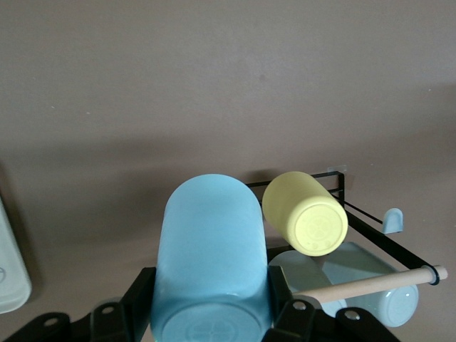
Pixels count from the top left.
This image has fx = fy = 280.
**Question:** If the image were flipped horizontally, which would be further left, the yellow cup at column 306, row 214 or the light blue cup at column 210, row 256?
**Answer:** The yellow cup.

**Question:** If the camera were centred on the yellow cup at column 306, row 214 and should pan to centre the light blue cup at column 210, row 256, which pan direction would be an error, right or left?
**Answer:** Right.

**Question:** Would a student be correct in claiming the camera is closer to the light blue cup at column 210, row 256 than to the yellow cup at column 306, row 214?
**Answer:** Yes.

